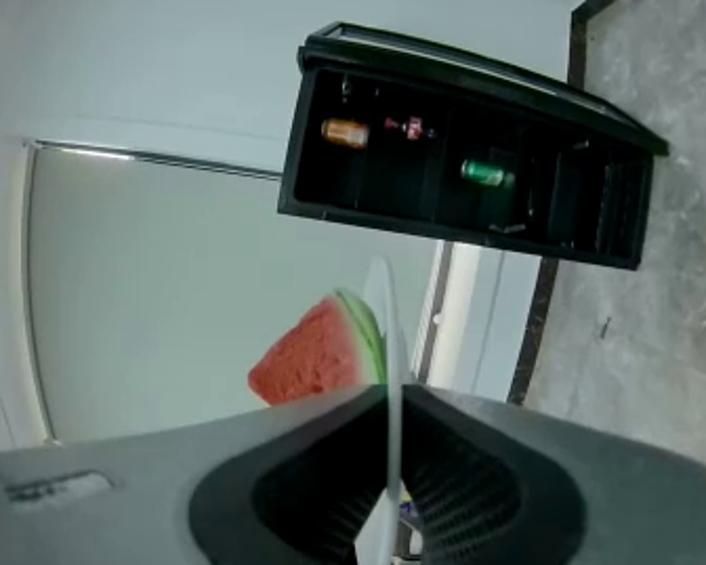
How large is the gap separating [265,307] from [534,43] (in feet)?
5.038

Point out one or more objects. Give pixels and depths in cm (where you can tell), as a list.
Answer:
- wedge (316, 356): 14.4 cm
- plate (396, 377)

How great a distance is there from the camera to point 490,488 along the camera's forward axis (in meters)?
0.067

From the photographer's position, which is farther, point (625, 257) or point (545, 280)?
point (545, 280)

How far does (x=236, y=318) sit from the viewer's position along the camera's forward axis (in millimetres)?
1336

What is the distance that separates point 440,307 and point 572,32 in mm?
1357

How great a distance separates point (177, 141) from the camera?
100.1 centimetres

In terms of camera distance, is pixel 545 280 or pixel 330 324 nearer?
pixel 330 324

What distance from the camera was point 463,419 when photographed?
3.36 inches

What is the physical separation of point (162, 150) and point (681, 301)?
1688mm

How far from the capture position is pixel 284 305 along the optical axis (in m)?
1.328

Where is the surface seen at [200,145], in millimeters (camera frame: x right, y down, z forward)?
(-547, -458, 1004)

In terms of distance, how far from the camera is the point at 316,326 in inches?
5.72

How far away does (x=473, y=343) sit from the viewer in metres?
1.191

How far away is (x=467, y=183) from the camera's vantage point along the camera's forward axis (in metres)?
0.850

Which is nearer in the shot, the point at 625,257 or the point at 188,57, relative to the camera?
the point at 625,257

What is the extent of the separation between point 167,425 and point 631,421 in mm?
1898

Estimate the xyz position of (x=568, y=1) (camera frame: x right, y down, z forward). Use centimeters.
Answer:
(85.7, -112.5, 78.4)
